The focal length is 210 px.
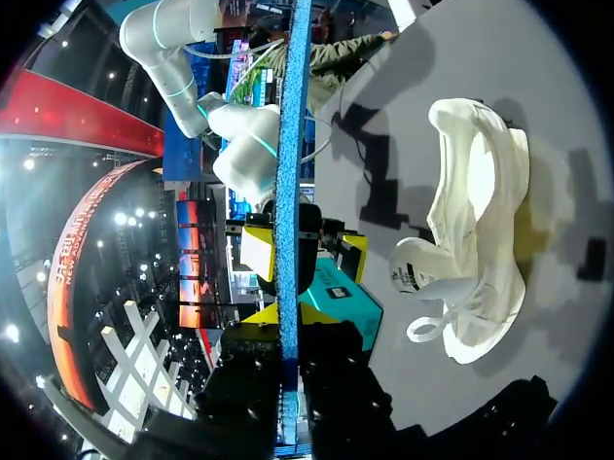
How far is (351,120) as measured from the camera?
0.53 metres

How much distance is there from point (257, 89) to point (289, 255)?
8.678 ft

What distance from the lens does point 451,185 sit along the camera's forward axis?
0.569 ft

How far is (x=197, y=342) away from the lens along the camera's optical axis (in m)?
5.55

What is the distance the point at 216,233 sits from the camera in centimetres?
563.0

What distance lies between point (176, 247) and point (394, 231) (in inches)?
255.98

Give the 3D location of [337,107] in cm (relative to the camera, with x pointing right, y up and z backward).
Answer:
(10.8, 42.7, -62.4)

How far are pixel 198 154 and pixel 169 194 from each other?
14.141ft

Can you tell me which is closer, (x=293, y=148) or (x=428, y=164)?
(x=293, y=148)

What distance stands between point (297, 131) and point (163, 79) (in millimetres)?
480

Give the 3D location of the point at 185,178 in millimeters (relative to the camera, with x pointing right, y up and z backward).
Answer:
(-1339, 569, -1943)

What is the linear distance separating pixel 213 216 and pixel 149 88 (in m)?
4.45

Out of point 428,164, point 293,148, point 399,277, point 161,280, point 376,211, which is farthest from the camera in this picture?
point 161,280

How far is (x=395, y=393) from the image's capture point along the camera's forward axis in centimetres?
31.8

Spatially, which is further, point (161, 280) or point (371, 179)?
point (161, 280)

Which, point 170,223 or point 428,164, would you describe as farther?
point 170,223

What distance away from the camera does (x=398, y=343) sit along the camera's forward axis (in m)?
0.35

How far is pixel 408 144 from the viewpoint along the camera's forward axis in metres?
0.33

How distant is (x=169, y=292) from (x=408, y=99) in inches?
287.27

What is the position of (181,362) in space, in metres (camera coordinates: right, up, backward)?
(-4.338, -4.668, -5.100)

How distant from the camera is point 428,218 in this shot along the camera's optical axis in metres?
0.17

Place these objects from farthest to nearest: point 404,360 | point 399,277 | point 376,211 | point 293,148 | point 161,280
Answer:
point 161,280
point 376,211
point 404,360
point 399,277
point 293,148

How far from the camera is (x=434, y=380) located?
229 millimetres
